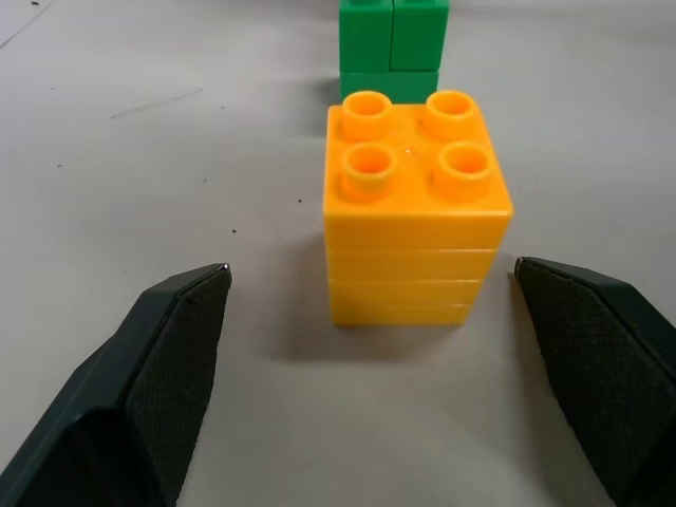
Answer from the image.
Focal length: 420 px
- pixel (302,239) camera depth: 0.113 m
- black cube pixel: not in frame
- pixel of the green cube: (389,42)
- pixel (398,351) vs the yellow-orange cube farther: pixel (398,351)
